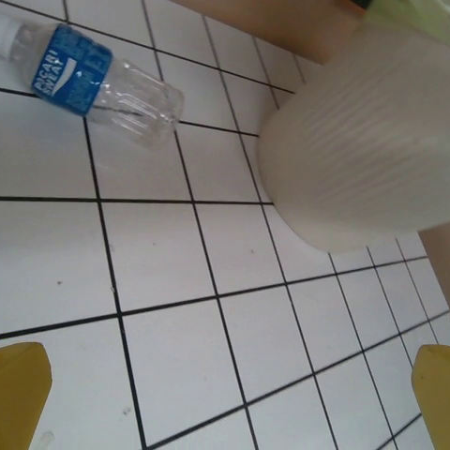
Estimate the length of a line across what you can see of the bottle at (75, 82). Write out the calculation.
True size ≈ 5.8 cm
Opposite edges: (62, 106), (98, 44)
Size in pixels = √((98 − 62)² + (106 − 44)²) = 72 px
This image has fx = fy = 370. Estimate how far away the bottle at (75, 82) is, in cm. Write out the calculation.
Distance = focal length × true size ÷ size in pixels = 370 × 5.8 ÷ 72 = 29.8 cm
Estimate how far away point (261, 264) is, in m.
0.41
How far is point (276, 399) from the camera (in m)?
0.35
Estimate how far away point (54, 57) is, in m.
0.28
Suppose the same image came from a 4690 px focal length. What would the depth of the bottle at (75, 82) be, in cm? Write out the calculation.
Distance = focal length × true size ÷ size in pixels = 4690 × 5.8 ÷ 72 = 377.8 cm
